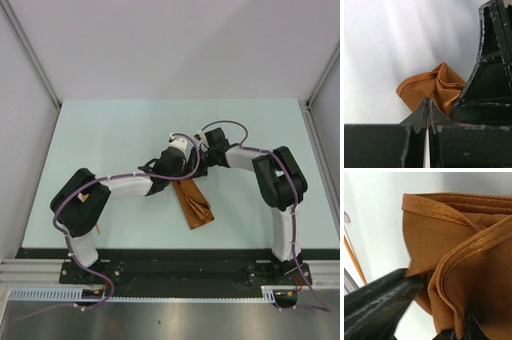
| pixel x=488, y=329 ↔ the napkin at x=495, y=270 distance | 35 millimeters |
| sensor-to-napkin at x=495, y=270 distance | 117 millimeters |
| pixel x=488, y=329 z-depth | 130 millimeters |
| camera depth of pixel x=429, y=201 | 139 millimeters |
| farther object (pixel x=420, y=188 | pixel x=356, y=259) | pixel x=356, y=259 |
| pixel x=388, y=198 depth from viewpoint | 248 millimeters |
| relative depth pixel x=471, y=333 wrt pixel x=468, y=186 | -45 millimeters |
